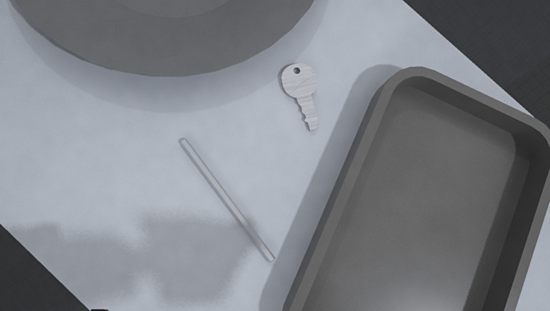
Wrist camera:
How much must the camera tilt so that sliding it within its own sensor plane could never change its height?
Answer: about 11°
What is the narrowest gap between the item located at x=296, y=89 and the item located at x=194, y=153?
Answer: about 0.058 m
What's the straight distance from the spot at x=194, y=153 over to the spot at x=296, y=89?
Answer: about 0.068 m
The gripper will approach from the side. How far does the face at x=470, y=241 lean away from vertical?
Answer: about 90°
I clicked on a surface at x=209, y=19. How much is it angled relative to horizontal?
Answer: about 23°
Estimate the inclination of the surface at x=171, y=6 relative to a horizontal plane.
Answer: about 0°
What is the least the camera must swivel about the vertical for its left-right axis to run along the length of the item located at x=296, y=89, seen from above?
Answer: about 76°
